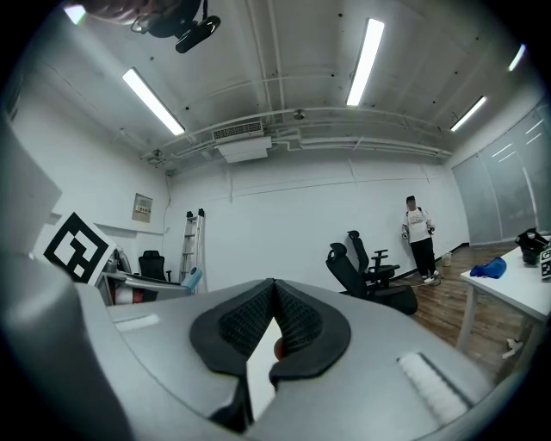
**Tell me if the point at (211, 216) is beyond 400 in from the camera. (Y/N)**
N

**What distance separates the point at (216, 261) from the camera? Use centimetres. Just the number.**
680.3

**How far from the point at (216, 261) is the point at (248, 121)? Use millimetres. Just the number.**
7350

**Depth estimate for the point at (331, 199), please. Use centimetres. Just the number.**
593.0

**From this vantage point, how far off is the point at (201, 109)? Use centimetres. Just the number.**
462.9

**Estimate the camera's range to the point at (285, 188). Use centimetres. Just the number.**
653.0

